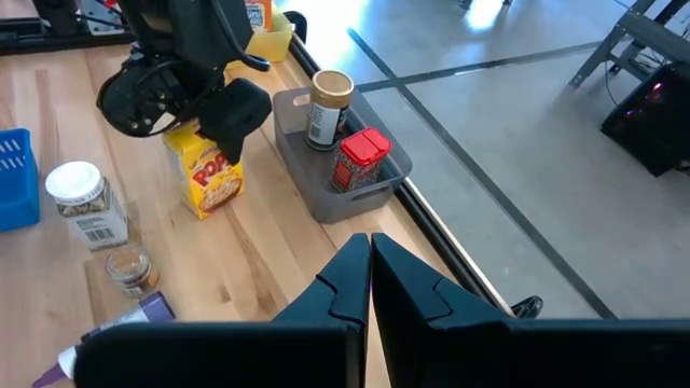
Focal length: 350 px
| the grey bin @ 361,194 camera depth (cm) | 45.0 |
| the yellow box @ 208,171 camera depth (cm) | 39.6 |
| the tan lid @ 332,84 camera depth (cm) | 48.4 |
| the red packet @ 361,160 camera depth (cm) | 45.3 |
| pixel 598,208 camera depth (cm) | 190.9 |
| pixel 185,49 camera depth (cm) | 25.0 |
